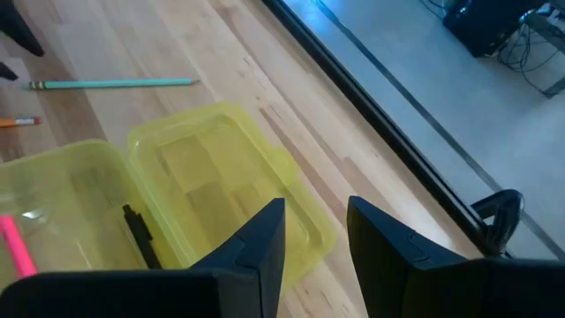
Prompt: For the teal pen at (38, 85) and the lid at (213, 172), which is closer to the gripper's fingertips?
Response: the lid

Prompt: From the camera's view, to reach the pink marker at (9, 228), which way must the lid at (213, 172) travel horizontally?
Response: left

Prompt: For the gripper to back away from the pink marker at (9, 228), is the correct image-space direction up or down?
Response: up

